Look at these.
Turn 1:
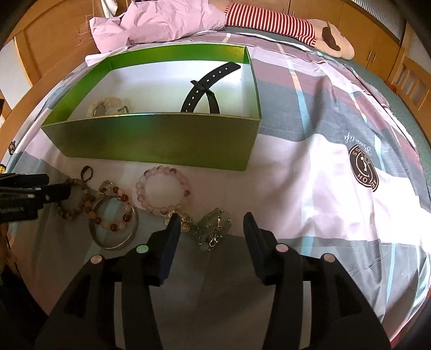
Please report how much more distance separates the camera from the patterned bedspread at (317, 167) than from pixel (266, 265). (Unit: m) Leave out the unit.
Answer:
0.097
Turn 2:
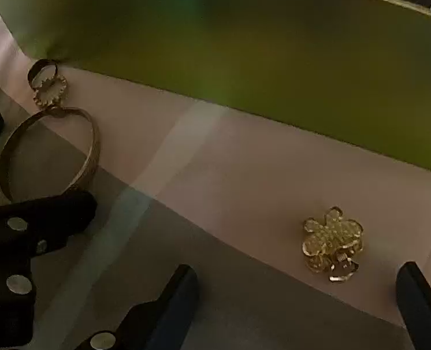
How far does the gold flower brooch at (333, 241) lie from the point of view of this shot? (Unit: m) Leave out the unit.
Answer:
0.114
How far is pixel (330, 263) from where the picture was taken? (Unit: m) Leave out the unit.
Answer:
0.115
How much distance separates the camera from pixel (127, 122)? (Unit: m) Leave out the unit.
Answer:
0.161
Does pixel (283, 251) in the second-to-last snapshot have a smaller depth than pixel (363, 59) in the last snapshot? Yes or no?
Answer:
yes
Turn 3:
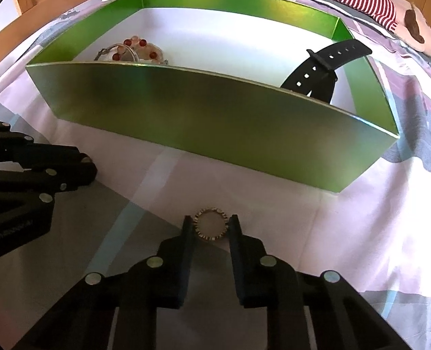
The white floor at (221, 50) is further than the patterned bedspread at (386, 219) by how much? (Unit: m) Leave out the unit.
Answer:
0.098
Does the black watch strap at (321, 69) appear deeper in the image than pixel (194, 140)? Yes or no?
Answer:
no
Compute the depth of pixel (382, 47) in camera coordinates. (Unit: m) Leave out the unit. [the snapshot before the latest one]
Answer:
0.089
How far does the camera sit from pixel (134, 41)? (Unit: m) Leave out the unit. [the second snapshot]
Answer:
0.141
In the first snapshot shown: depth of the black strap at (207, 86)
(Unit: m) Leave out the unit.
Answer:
0.126
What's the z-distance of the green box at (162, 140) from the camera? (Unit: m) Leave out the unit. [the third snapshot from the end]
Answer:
0.143
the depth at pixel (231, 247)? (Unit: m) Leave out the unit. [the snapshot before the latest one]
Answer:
0.127
